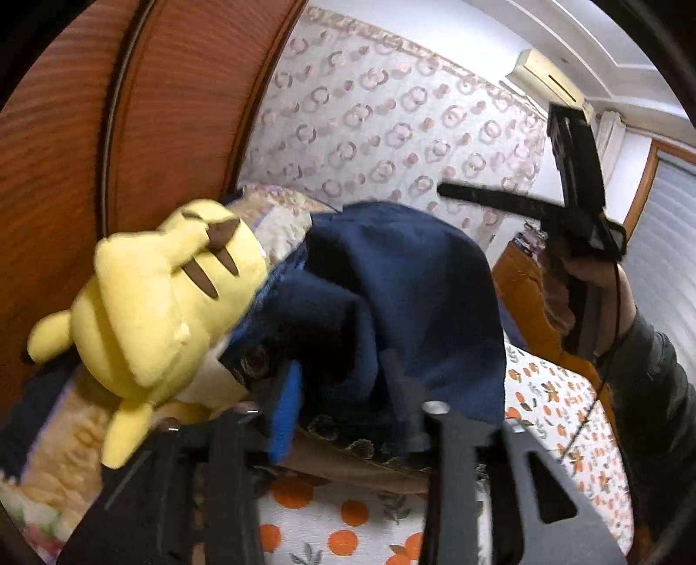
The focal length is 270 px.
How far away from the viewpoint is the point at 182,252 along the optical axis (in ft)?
1.056

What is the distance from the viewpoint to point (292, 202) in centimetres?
119.0

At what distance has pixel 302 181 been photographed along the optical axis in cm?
189.5

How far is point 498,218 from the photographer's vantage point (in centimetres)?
192.7

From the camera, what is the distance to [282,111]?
62.72 inches

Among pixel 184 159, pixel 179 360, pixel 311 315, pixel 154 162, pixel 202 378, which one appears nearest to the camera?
pixel 311 315

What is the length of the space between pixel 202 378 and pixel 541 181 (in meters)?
2.593

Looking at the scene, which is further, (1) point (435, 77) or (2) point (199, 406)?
(1) point (435, 77)

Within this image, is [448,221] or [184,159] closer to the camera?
[184,159]

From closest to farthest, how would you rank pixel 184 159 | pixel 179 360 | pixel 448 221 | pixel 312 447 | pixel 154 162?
pixel 312 447, pixel 179 360, pixel 154 162, pixel 184 159, pixel 448 221

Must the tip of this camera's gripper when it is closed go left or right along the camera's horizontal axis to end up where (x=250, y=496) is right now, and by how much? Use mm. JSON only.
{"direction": "left", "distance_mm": 21}

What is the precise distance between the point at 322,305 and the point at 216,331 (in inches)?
13.11

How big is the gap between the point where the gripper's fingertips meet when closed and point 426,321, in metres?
0.055

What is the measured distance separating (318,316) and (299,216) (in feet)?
3.490

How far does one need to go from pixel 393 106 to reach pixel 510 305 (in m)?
1.760

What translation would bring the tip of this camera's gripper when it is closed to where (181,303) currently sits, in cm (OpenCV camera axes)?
(-21.5, -2.0, 18.5)

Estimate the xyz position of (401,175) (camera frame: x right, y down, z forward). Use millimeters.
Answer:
(446, -872, 1850)

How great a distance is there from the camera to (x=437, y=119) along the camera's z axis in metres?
1.583

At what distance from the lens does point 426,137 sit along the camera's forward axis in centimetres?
167.2

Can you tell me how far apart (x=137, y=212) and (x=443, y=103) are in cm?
198.7

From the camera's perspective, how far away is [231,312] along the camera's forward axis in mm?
418

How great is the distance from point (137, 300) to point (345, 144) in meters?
1.863

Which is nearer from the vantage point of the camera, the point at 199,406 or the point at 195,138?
the point at 199,406

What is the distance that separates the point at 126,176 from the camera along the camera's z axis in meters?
0.413

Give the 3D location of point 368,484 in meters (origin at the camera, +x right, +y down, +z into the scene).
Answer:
(0.017, 0.122, 0.139)

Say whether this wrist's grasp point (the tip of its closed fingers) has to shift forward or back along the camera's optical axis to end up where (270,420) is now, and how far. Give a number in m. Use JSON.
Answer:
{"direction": "back", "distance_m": 0.060}

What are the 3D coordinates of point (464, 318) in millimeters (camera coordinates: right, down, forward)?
(75, 16, 153)
